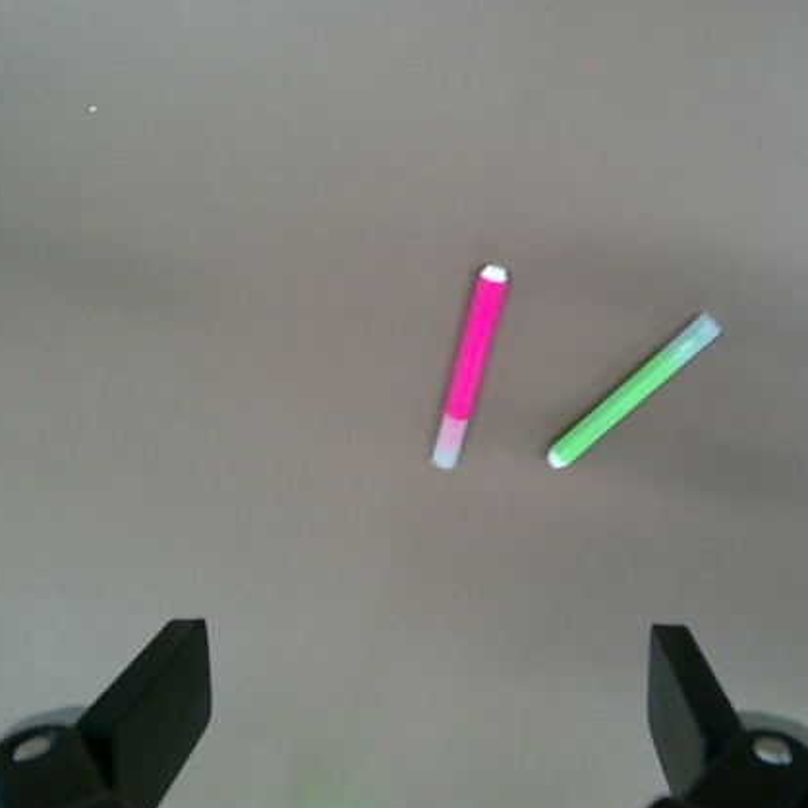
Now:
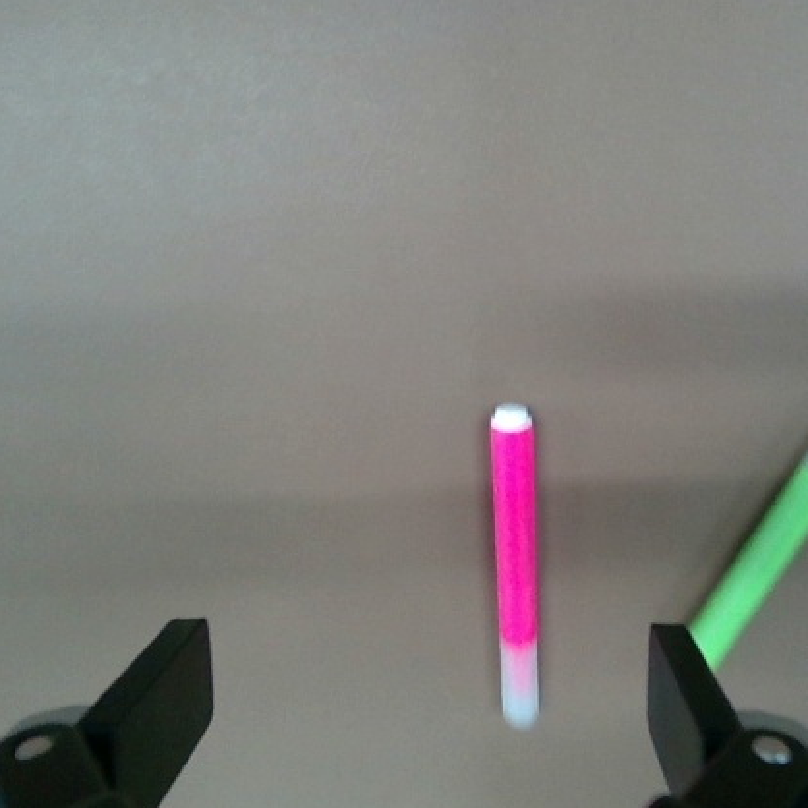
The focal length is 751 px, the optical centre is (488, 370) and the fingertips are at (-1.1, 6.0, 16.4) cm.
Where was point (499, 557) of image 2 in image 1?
[460, 359]
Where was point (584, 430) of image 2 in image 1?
[536, 294]
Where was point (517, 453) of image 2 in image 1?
[492, 296]
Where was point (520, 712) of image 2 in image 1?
[445, 461]
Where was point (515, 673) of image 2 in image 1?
[448, 436]
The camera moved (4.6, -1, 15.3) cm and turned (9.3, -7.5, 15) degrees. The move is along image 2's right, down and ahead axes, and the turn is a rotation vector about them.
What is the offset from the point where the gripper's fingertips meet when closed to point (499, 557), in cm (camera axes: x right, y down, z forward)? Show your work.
In image 1: (460, 359)
Lens distortion: small
Corrected for the turn = (460, 359) rotated by (-9.3, 7.5, -15) degrees = (572, 475)
Shift in y = 475 - 557 = -82 px
Pixels from centre = 475 - 370 = 105 px
Depth = (focal length * move down - pixels from centre * move ahead) / shift = (751 * (-1) - 105 * 15.3) / (-82) = (-751 - 1606.5) / (-82) = -2357.5 / (-82) = 28.8 cm
Right of the camera = (x - centre x) * depth / focal length = (499 - 488) * 28.8 / 751 = 0.4 cm
Down from the camera = (y - centre y) * depth / focal length = (557 - 370) * 28.8 / 751 = 7.2 cm
From the fingertips = (right, down, depth) - fingertips = (0.4, 7.2, 28.8) - (-1.1, 6.0, 16.4) = (1.5, 1.2, 12.4) cm
Between the fingers? no
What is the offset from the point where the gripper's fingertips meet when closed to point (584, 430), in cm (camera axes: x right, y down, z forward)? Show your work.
In image 1: (536, 294)
Lens distortion: small
Corrected for the turn = (536, 294) rotated by (-9.3, 7.5, -15) degrees = (629, 392)
Shift in x = 629 - 584 = 45 px
Pixels from centre = 629 - 488 = 141 px
Depth = (focal length * move right - pixels from centre * move ahead) / shift = (751 * 4.6 - 141 * 15.3) / 45 = (3454.6 - 2157.3) / 45 = 1297.3 / 45 = 28.8 cm
Right of the camera = (x - centre x) * depth / focal length = (584 - 488) * 28.8 / 751 = 3.7 cm
Down from the camera = (y - centre y) * depth / focal length = (430 - 370) * 28.8 / 751 = 2.3 cm
From the fingertips = (right, down, depth) - fingertips = (3.7, 2.3, 28.8) - (-1.1, 6.0, 16.4) = (4.8, -3.7, 12.4) cm
Between the fingers? no
